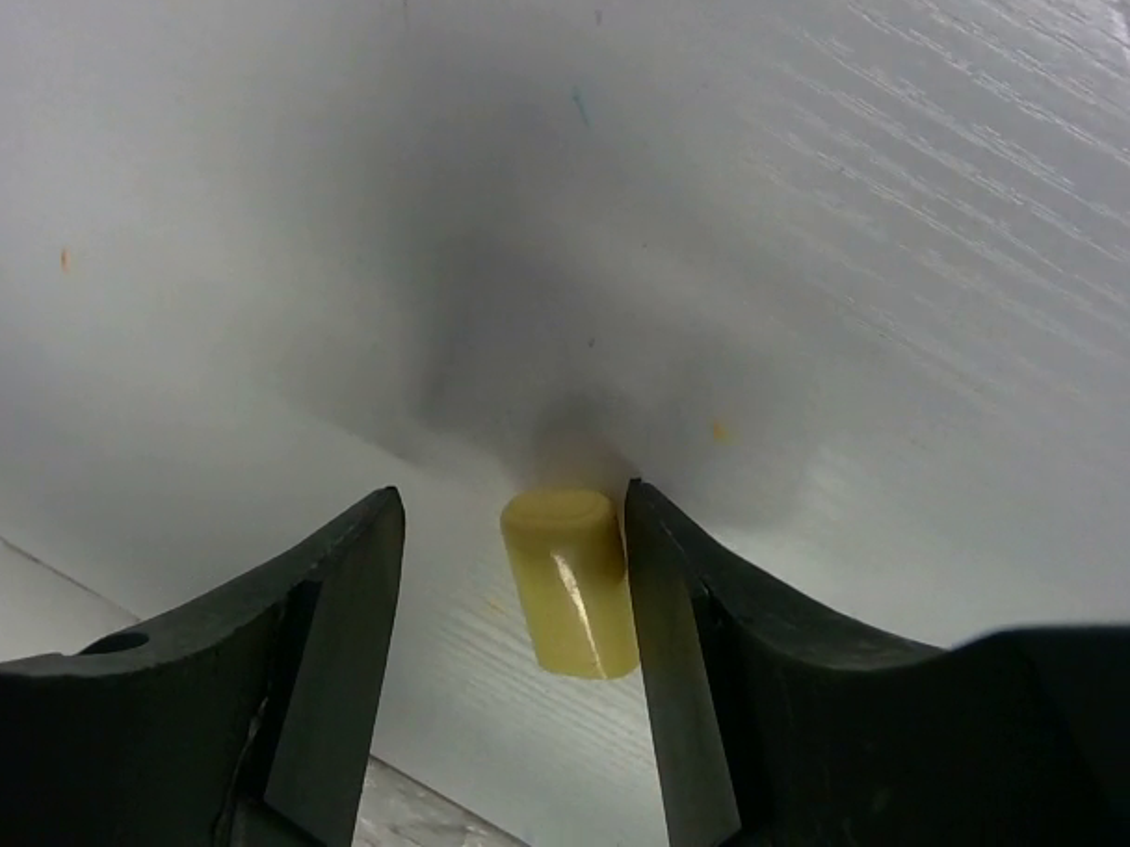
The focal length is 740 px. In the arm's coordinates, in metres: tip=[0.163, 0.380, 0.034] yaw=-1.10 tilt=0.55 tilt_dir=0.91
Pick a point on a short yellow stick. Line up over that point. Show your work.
Short yellow stick: at (573, 578)
Spot straight below the gripper: (513, 500)
Error right in the picture ~ 0.013 m
Error up in the picture ~ -0.014 m
Picture right, in the arm's axes = (cos(yaw), sin(yaw)) = (cos(-1.10), sin(-1.10)) = (0.454, -0.891)
Picture up, in the arm's axes = (-sin(yaw), cos(yaw)) = (0.891, 0.454)
Move = error right * picture right + error up * picture up = 0.013 * (0.454, -0.891) + (-0.014) * (0.891, 0.454) = (-0.007, -0.018) m
Goal = tip + move = (0.163, 0.380) + (-0.007, -0.018) = (0.156, 0.362) m
Distance to move = sqrt((-0.007)**2 + (-0.018)**2) = 0.019 m
Already lined up (within 0.02 m)? 0.019 < 0.02, so yes
